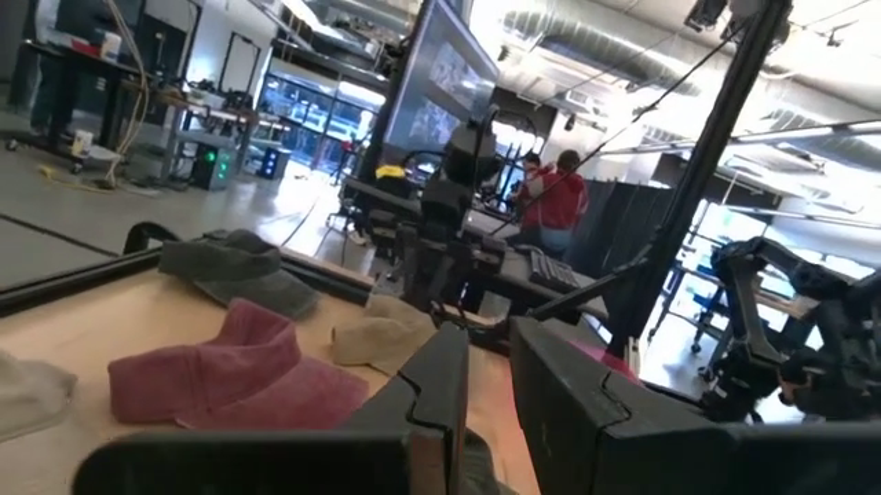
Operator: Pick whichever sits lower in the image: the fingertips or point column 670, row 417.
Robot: point column 670, row 417
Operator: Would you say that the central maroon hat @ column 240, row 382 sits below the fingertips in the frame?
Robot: yes
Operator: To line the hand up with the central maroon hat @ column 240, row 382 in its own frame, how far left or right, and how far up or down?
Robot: 7 inches to the left, then 7 inches down
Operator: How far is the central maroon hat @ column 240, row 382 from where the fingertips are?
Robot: about 13 inches
